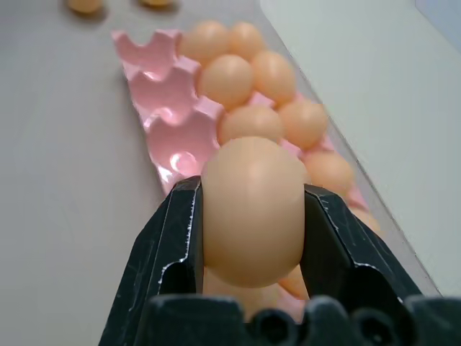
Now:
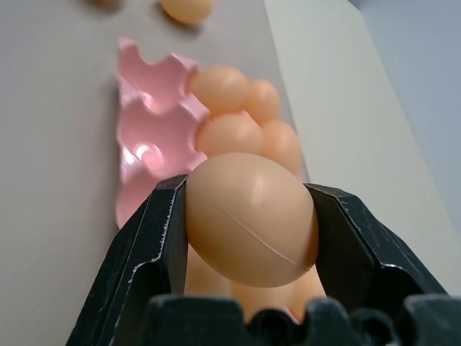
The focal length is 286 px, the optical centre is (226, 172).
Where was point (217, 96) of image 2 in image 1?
[203, 49]
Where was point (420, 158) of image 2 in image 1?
[447, 45]
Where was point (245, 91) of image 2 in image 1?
[228, 37]
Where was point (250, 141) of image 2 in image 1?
[241, 74]
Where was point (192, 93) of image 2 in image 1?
[182, 55]
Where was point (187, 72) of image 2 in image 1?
[174, 40]
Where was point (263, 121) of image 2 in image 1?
[251, 58]
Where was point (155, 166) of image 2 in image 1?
[172, 120]
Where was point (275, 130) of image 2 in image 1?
[263, 59]
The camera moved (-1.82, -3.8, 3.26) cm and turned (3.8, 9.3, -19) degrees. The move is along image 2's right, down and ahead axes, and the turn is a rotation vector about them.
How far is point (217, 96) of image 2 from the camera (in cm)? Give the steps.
Match in image 1: (203, 49)
Lens distortion: small
Without the rotation = (203, 49) rotated by (-3.8, -9.3, 19) degrees = (196, 61)
Disparity in y = 61 - 96 = -35 px
Pixels from centre = 61 - 172 = -111 px
Depth = (focal length · move down - pixels from centre · move ahead) / disparity = (286 · (-3.8) - (-111) · 3.26) / (-35) = (-1086.8 - (-361.86)) / (-35) = -724.94 / (-35) = 20.7 cm
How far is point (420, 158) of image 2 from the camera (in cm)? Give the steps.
Match in image 1: (447, 45)
Lens distortion: small
Without the rotation = (447, 45) rotated by (-3.8, -9.3, 19) degrees = (400, 140)
Disparity in x = 400 - 420 = -20 px
Pixels from centre = 400 - 226 = 174 px
Depth = (focal length · move right - pixels from centre · move ahead) / disparity = (286 · (-1.82) - 174 · 3.26) / (-20) = (-520.52 - 567.24) / (-20) = -1087.76 / (-20) = 54.4 cm
